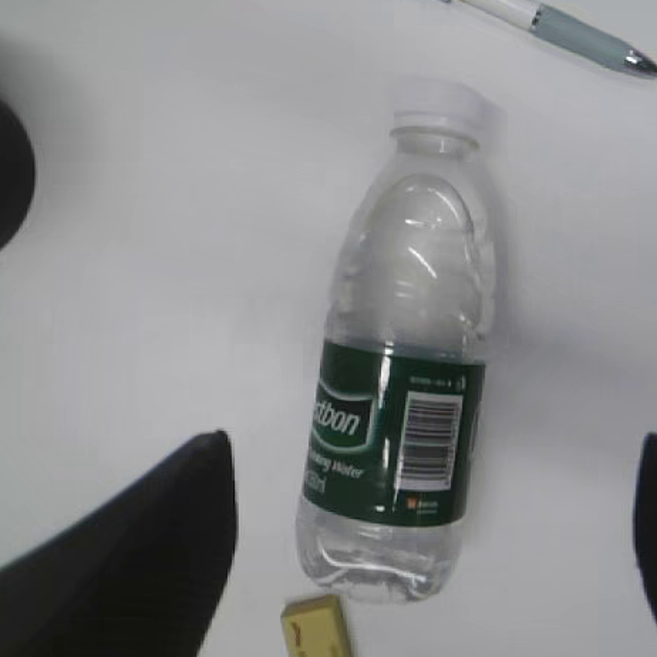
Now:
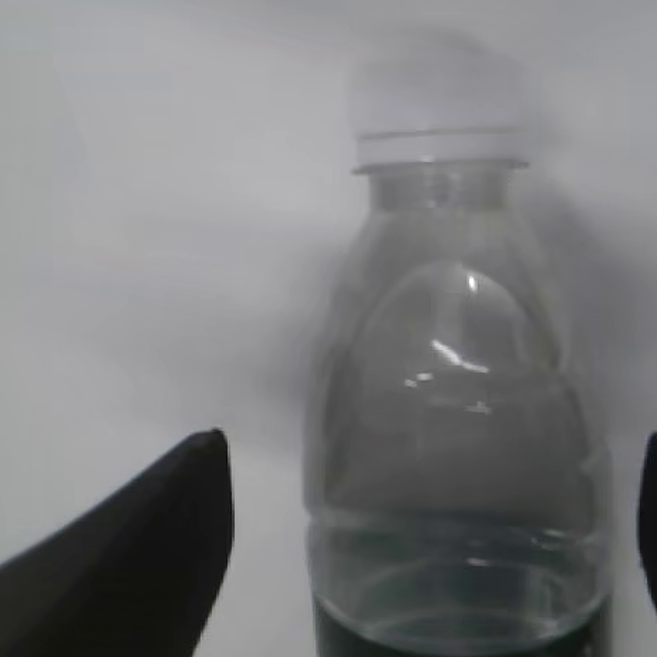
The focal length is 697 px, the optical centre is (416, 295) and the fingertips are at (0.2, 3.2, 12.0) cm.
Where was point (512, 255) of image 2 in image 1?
[461, 182]
